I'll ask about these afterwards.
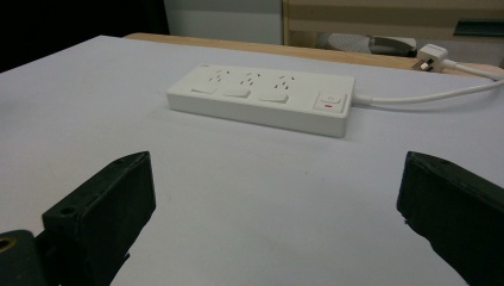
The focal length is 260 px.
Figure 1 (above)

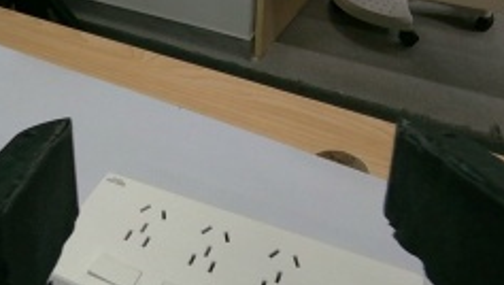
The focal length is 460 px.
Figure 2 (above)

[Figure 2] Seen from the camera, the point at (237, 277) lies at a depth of 27 cm.
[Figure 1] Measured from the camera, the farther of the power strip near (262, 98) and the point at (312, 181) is the power strip near (262, 98).
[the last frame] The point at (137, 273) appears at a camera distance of 26 cm.
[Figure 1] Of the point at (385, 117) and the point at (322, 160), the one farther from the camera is the point at (385, 117).
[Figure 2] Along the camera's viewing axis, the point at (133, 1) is 171 cm out.
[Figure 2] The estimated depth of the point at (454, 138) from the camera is 9 cm.
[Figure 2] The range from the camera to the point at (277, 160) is 38 cm.
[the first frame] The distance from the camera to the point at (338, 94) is 27 cm.
